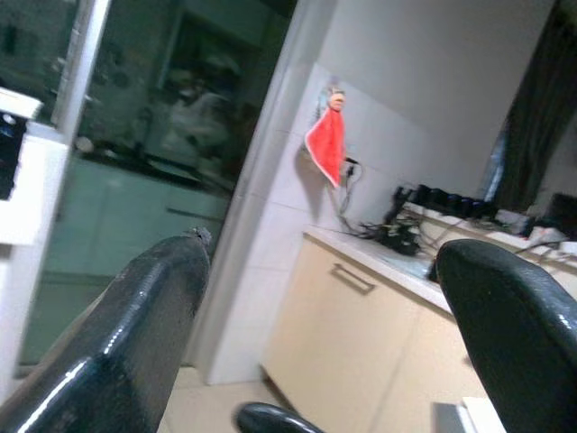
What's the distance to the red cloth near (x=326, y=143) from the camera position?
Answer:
roughly 1.150 m
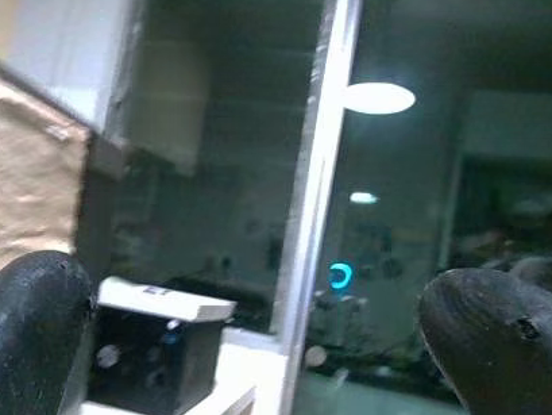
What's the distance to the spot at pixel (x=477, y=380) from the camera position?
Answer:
roughly 0.085 m
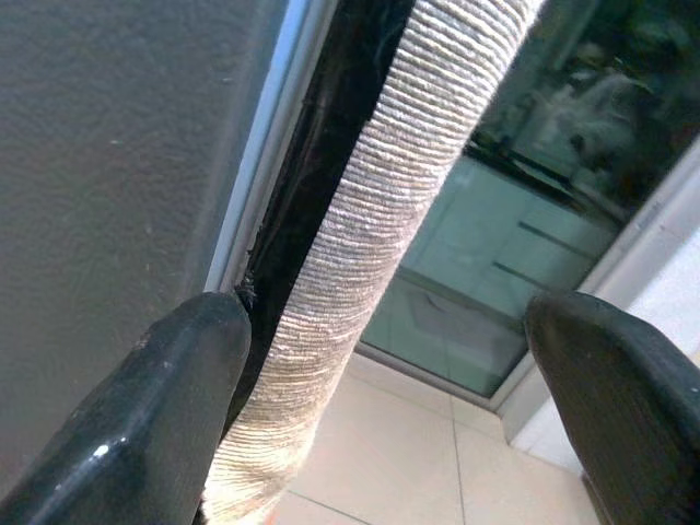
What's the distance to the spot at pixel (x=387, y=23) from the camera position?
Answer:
roughly 0.073 m
